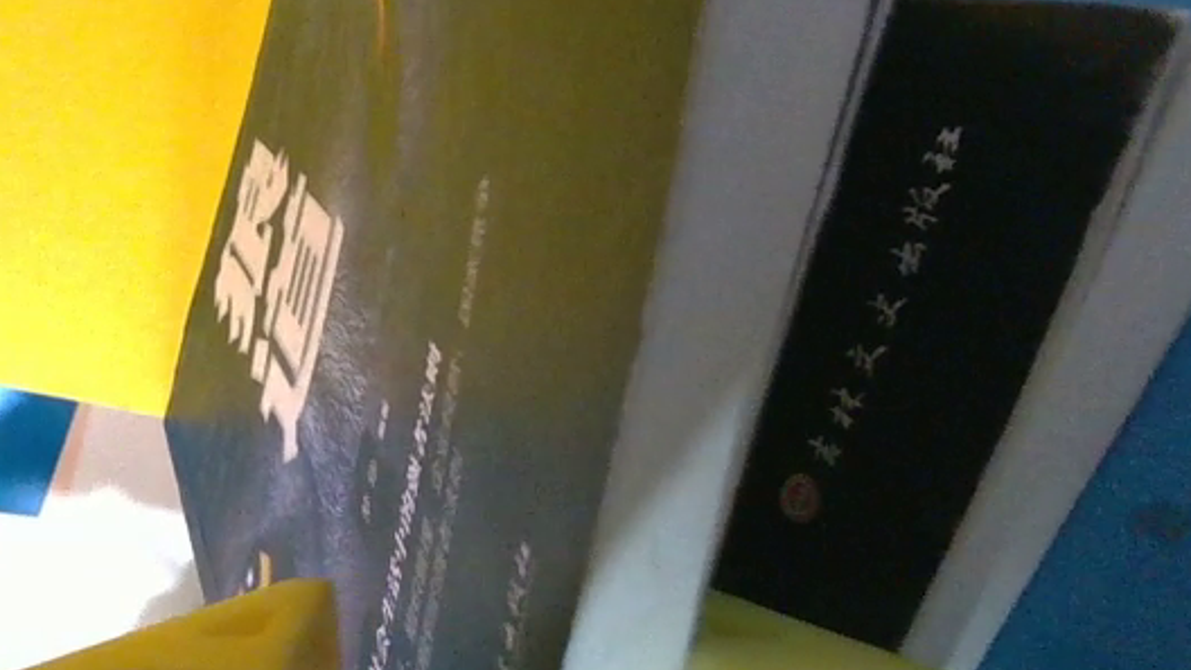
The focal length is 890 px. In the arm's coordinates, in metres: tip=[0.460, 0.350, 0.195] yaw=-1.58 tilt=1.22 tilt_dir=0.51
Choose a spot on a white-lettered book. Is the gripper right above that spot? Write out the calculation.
White-lettered book: pixel (436, 398)
Where the gripper would land: (488, 623)
Gap right in the image ≈ 0.003 m
Gap up in the image ≈ 0.022 m
Image right, in the arm's axes = (cos(yaw), sin(yaw)) = (cos(-1.58), sin(-1.58)) = (-0.009, -1.000)
Image up, in the arm's axes = (-sin(yaw), cos(yaw)) = (1.000, -0.009)
Move = gap right × image right + gap up × image up = 0.003 × (-0.009, -1.000) + 0.022 × (1.000, -0.009) = (0.022, -0.003) m
Target = tip + move = (0.460, 0.350) + (0.022, -0.003) = (0.482, 0.347) m
Length of the move = √(0.022² + (-0.003)²) = 0.022 m
Lined up (within 0.02 m)? 0.022 ≥ 0.02, so no
